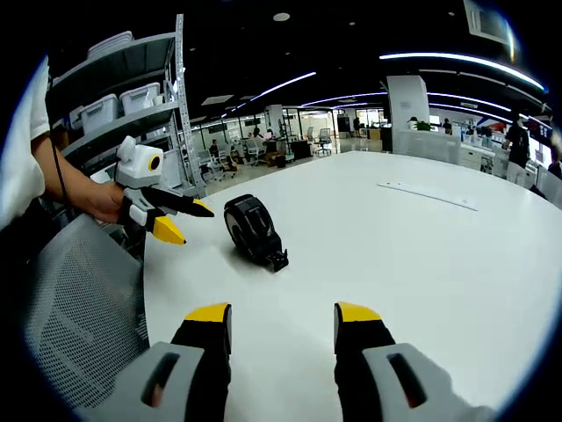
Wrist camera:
Q1. Say how far the spot at (207, 294) is from the spot at (296, 257). I need it in m. No need to be exact. Leave out the unit.
A1. 0.13

Q2. How far does the camera sit from the spot at (222, 273) in m? No need to be exact. Leave out the unit.
A2. 0.24

Q3. camera to the spot at (383, 97) distance pls
I need it in m. No need to be exact. Leave out the unit.
A3. 4.21

Q4. the depth at the spot at (207, 294) in m? No need to be exact. Leave out the unit.
A4. 0.20

Q5. At what distance from the camera does the spot at (399, 179) appear in m? No need to be exact. Leave out the unit.
A5. 0.48

Q6. The spot at (226, 263) or the spot at (420, 96): which one is farther away from the camera?
A6. spot at (420, 96)

Q7. What distance is the spot at (296, 257) from the camera at in m? No need to be exact. Leave out the unit.
A7. 0.25

Q8. How far from the spot at (226, 263) is the spot at (420, 96) in m? No need to be exact. Leave out the unit.
A8. 5.75

